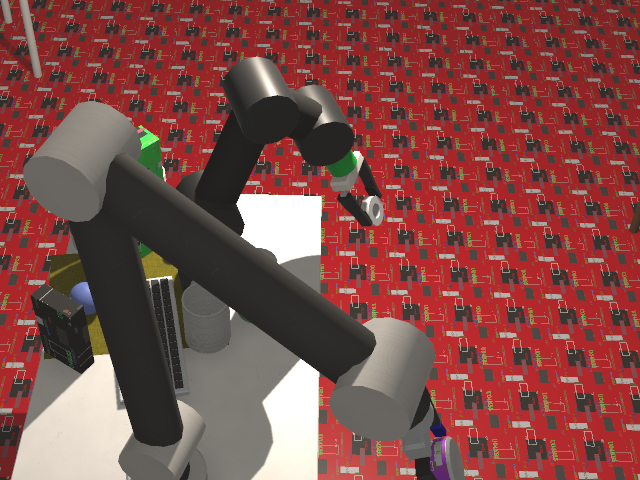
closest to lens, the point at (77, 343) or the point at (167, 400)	The point at (167, 400)
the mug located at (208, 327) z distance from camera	2.02 m
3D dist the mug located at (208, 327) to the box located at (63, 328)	0.27 m
